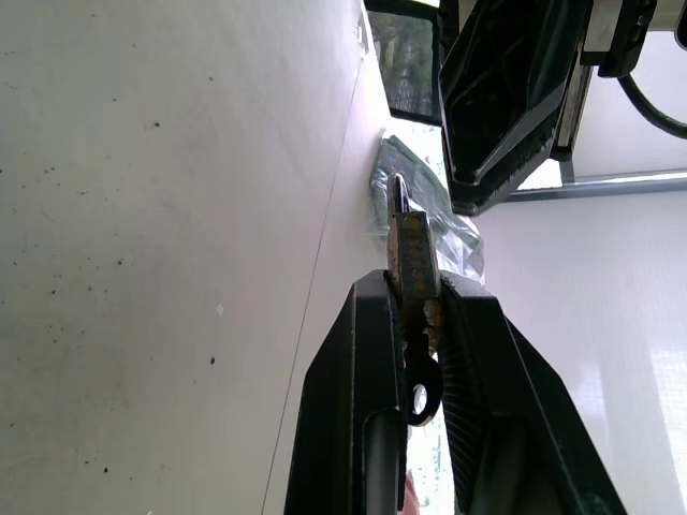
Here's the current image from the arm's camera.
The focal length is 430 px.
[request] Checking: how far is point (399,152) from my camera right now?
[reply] ~56.0 centimeters
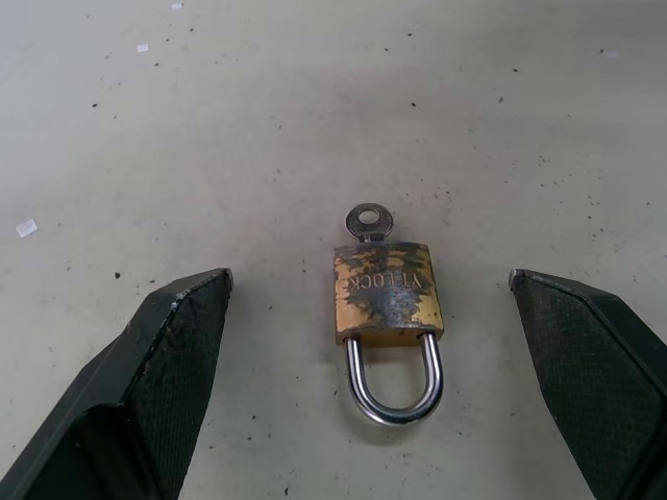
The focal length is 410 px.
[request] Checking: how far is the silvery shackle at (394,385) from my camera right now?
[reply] ~8.9 centimeters
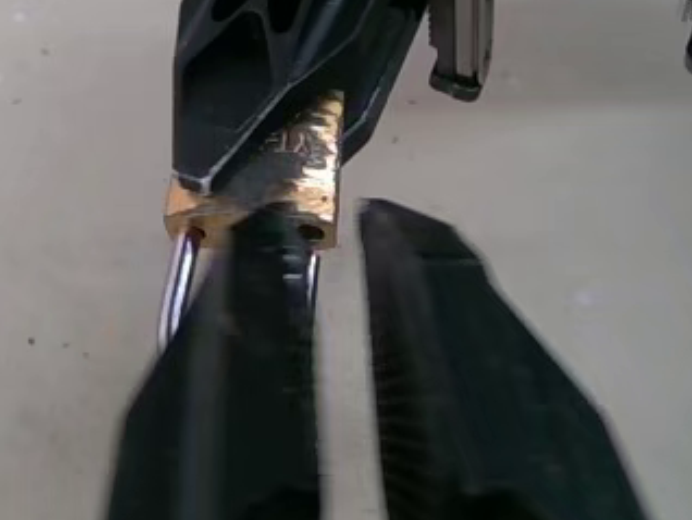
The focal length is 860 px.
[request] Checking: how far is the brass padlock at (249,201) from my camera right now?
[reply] ~11.0 centimeters
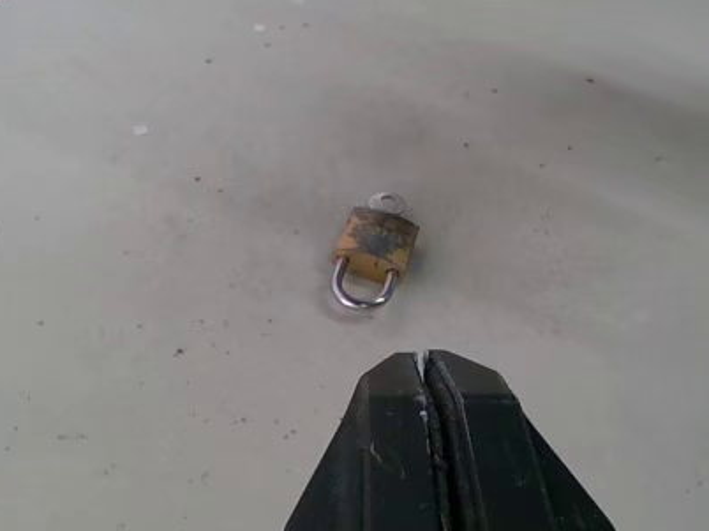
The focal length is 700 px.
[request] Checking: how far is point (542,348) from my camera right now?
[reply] ~21.2 centimeters
